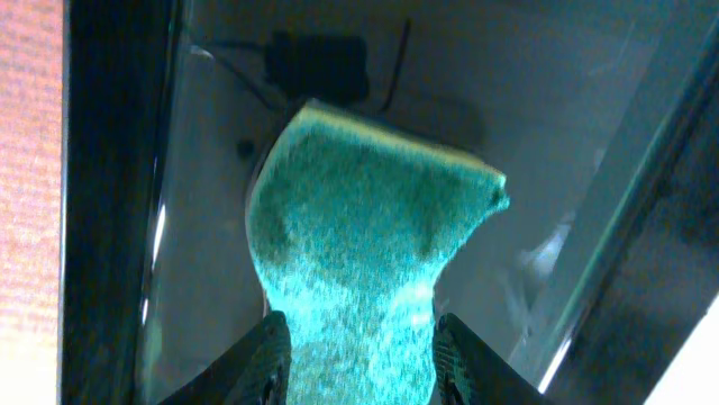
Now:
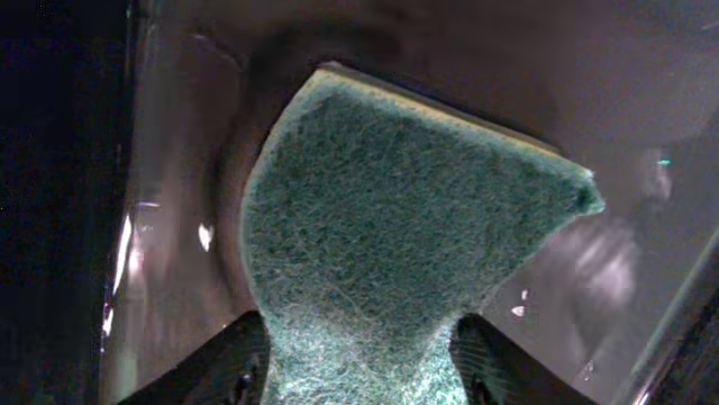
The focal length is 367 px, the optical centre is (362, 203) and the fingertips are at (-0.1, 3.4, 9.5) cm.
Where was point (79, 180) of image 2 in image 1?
[132, 187]
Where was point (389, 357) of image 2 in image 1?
[358, 315]
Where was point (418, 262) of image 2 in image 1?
[376, 247]
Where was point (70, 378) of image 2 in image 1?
[118, 337]
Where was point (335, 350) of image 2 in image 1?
[319, 312]
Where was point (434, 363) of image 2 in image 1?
[394, 324]
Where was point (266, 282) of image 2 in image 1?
[267, 262]
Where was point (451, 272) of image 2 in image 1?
[401, 254]
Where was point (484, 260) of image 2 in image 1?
[427, 245]
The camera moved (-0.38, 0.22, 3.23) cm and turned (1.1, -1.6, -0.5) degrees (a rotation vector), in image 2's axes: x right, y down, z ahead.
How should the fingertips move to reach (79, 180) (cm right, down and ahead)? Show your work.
Same point in image 1: (132, 187)
Lens distortion: small
Corrected for the turn = (132, 187) rotated by (-1.1, 1.6, 0.5) degrees = (146, 192)
Parallax in x = 146 - 79 = 67 px
Pixels from centre = 146 - 362 = -216 px
Depth = (focal length * move right - pixels from centre * move ahead) / parallax = (367 * (-0.38) - (-216) * 3.23) / 67 = (-139.46 - (-697.68)) / 67 = 558.22 / 67 = 8.3 cm
Right of the camera = (x - centre x) * depth / focal length = (79 - 362) * 8.3 / 367 = -6.4 cm
Down from the camera = (y - centre y) * depth / focal length = (180 - 203) * 8.3 / 367 = -0.5 cm
Offset = (right, down, depth) - fingertips = (-6.4, -0.5, 8.3) - (-0.1, 3.4, 9.5) = (-6.3, -3.9, -1.2) cm
Between the fingers? no
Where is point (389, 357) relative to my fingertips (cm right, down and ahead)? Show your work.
Same point in image 1: (358, 315)
Lens distortion: small
Corrected for the turn = (358, 315) rotated by (-1.1, 1.6, 0.5) degrees = (367, 323)
Parallax in y = 323 - 357 = -34 px
Pixels from centre = 323 - 203 = 120 px
Depth = (focal length * move down - pixels from centre * move ahead) / parallax = (367 * 0.22 - 120 * 3.23) / (-34) = (80.74 - 387.6) / (-34) = -306.86 / (-34) = 9.0 cm
Right of the camera = (x - centre x) * depth / focal length = (389 - 362) * 9.0 / 367 = 0.7 cm
Down from the camera = (y - centre y) * depth / focal length = (357 - 203) * 9.0 / 367 = 3.8 cm
Offset = (right, down, depth) - fingertips = (0.7, 3.8, 9.0) - (-0.1, 3.4, 9.5) = (0.8, 0.4, -0.5) cm
Between the fingers? yes
